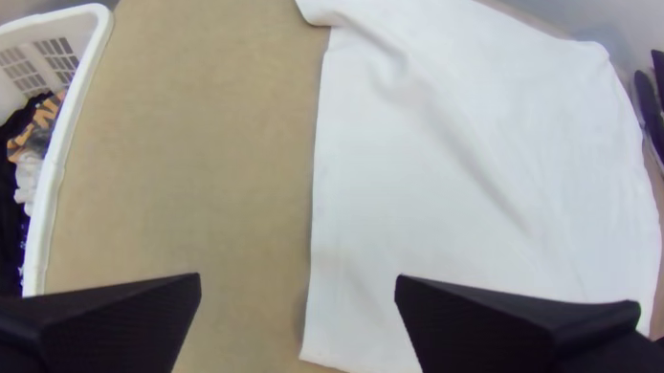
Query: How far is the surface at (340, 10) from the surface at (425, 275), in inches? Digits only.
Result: 12.1
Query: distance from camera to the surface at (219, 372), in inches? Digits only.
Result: 8.9
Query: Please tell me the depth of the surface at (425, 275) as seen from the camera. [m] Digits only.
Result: 0.279
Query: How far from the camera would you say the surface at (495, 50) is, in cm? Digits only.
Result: 38.6
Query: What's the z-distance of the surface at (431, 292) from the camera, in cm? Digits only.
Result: 8.7
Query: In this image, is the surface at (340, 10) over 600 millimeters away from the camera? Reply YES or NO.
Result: NO.
